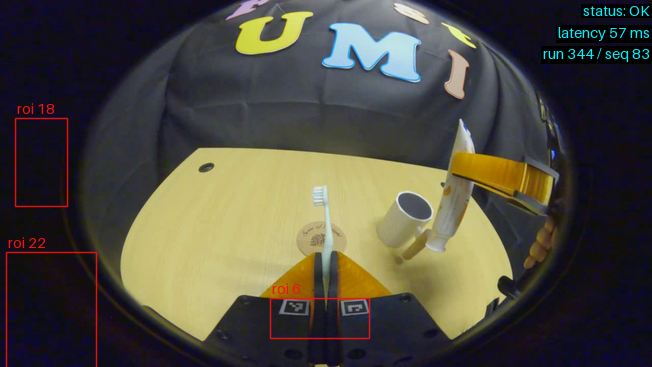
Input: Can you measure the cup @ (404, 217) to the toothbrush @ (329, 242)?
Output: around 7.1 inches
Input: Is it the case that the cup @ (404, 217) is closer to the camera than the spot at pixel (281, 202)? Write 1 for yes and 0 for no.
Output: 1
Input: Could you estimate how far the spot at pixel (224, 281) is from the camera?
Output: around 8.1 inches
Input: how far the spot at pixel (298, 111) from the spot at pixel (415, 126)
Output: around 22.1 inches
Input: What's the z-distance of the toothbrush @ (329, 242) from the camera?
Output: around 5.8 inches
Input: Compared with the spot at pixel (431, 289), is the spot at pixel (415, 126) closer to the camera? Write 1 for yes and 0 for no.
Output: 0
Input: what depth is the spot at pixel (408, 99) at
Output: around 22.6 inches
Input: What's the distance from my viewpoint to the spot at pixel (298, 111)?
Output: around 24.5 inches
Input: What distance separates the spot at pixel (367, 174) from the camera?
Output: around 22.3 inches
